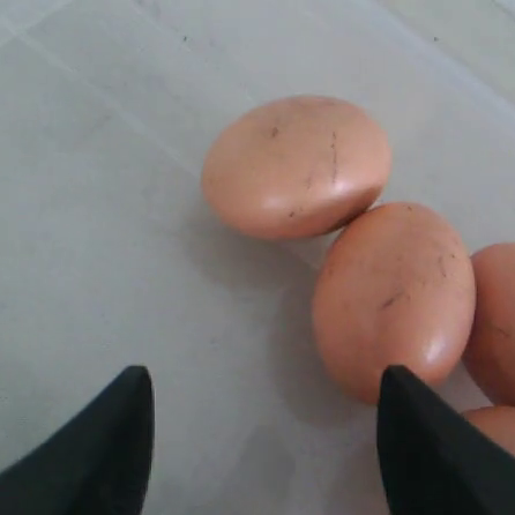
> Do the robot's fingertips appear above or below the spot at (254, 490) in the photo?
Above.
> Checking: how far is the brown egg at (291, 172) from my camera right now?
Around 15.4 cm.
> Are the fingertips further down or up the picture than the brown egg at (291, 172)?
Down.
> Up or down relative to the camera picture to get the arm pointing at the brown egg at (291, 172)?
Up.
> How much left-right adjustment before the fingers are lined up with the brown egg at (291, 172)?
Right: 0.5 cm.
